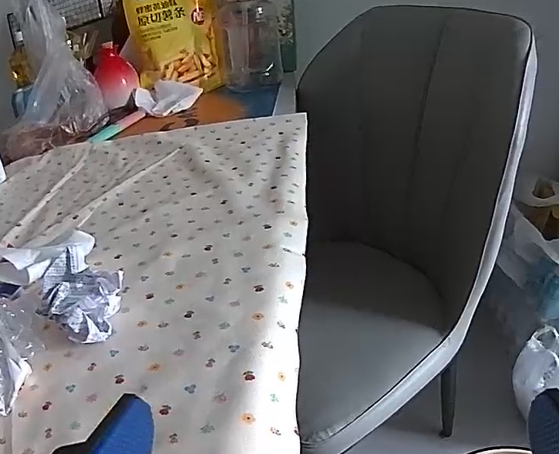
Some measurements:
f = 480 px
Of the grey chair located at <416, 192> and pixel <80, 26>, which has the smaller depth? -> the grey chair located at <416, 192>
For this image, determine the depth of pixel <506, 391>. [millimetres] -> roughly 1037mm
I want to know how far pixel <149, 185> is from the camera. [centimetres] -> roughly 56.1cm
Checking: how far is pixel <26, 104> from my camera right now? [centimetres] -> roughly 80.6cm
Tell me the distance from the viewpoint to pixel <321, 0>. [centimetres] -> roughly 102.2cm
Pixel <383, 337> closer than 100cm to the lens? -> yes
